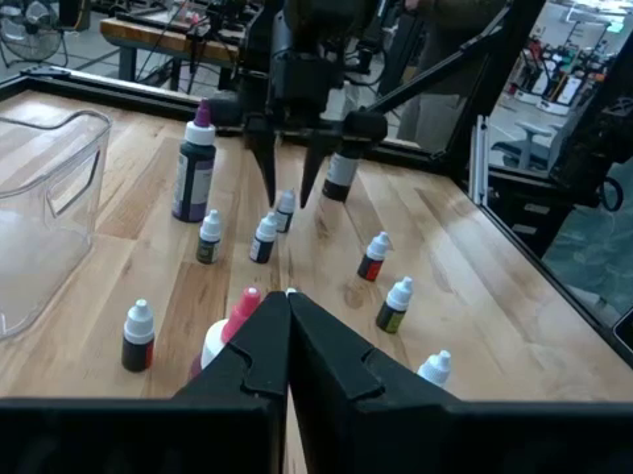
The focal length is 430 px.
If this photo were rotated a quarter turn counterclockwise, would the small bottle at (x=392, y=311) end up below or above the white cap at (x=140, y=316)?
above

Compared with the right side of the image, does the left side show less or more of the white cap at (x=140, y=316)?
more

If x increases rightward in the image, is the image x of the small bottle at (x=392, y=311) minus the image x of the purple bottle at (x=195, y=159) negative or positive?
positive

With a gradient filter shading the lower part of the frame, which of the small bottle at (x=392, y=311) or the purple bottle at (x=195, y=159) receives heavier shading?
the small bottle

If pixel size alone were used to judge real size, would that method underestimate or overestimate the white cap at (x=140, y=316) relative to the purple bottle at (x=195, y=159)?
overestimate

